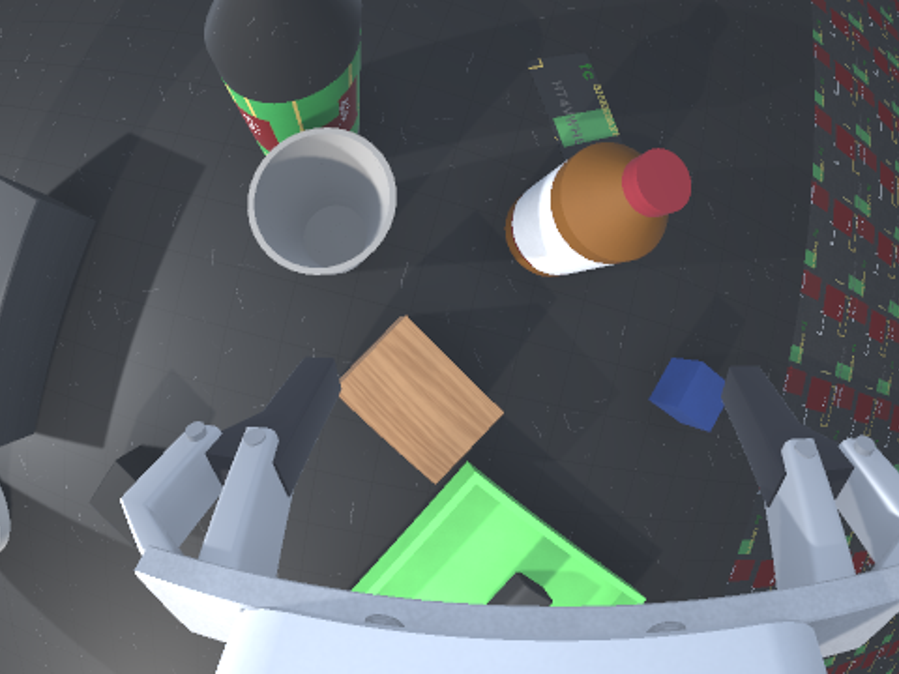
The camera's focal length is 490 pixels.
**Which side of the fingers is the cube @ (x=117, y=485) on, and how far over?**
Close to 25.1 cm left.

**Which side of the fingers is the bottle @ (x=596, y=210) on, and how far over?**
Close to 3.0 cm right.

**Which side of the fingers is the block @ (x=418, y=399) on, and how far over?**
Close to 6.3 cm left.

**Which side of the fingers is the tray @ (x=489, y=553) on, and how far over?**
Close to 2.8 cm left.

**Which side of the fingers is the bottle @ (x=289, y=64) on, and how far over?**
Close to 9.4 cm left.

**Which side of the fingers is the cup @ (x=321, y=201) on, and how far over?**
Close to 13.1 cm left.

